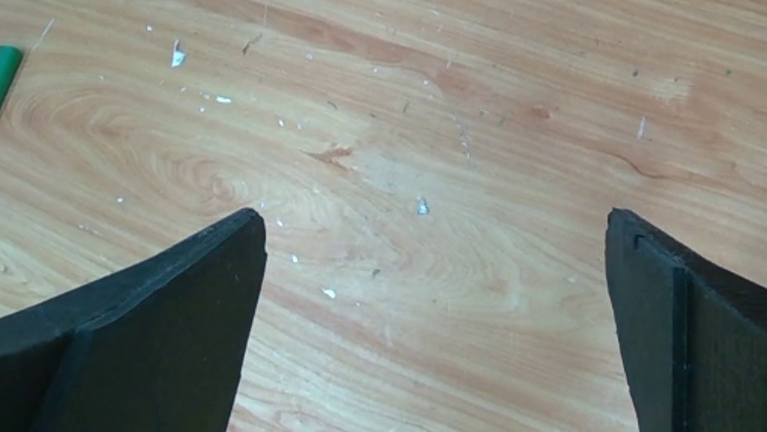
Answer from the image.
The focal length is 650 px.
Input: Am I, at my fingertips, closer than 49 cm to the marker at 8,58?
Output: yes
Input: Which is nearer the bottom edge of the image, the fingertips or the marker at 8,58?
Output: the fingertips
